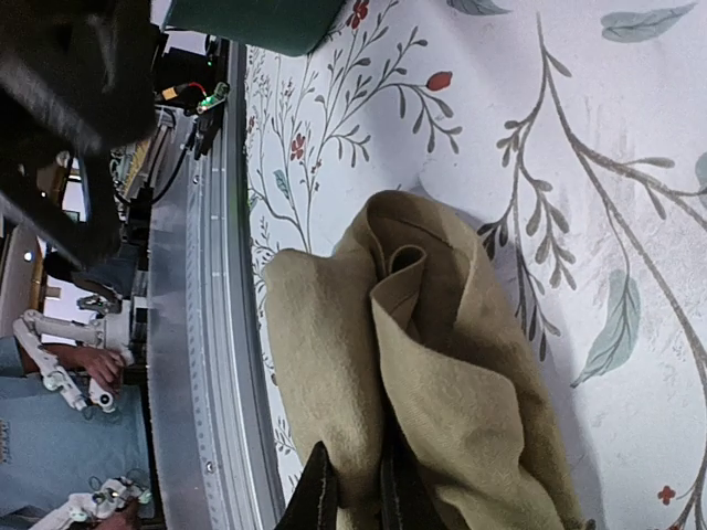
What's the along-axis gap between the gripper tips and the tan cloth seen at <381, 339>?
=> About 0.3in
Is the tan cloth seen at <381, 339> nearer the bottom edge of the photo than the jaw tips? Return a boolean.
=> False
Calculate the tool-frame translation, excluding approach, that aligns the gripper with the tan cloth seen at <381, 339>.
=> 0.2in to the right, then 1.4in up
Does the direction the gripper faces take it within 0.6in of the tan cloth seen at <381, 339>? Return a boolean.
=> False
